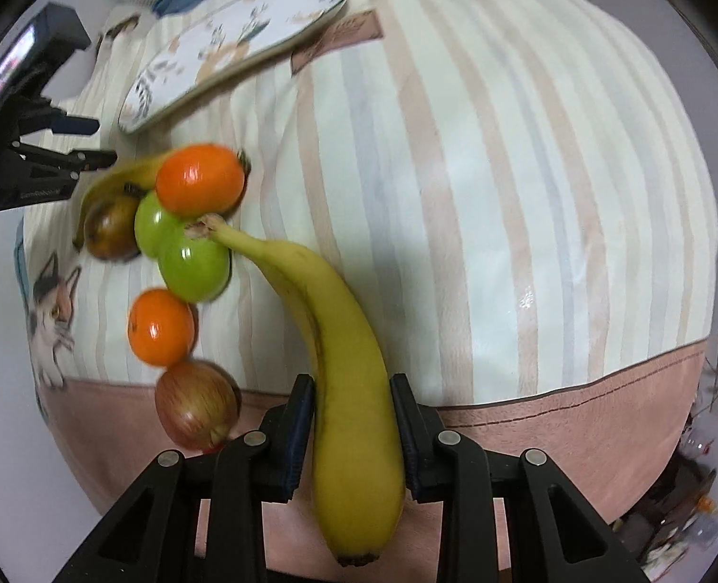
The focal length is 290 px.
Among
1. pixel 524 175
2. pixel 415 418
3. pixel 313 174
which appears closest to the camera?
pixel 415 418

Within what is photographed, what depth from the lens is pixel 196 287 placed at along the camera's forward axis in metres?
0.14

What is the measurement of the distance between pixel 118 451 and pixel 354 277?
0.26 metres

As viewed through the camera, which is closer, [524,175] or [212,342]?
[524,175]

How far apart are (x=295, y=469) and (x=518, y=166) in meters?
0.15

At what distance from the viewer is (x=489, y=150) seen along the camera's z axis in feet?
0.40

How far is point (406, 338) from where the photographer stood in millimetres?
131

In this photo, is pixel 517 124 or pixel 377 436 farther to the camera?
pixel 517 124

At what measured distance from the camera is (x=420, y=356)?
12.9 centimetres

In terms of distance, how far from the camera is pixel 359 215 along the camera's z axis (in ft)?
0.45

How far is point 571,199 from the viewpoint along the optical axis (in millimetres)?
113

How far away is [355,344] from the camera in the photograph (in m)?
0.11

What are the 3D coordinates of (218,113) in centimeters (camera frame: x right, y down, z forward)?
(-10.4, -13.6, 17.5)

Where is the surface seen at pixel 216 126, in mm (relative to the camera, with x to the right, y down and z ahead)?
(-104, -124, 174)

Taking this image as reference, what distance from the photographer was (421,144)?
131 millimetres

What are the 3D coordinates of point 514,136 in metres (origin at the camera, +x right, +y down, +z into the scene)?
(0.080, -0.080, 0.121)

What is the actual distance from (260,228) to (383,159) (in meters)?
0.07

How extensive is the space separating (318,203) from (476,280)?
84 mm

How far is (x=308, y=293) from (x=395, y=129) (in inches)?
3.72

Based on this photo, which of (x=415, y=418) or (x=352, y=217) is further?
(x=352, y=217)

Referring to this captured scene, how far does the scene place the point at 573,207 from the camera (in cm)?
11.3

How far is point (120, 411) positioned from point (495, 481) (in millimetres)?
263

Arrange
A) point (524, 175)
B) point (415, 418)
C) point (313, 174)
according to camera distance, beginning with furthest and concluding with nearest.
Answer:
point (313, 174) > point (524, 175) > point (415, 418)
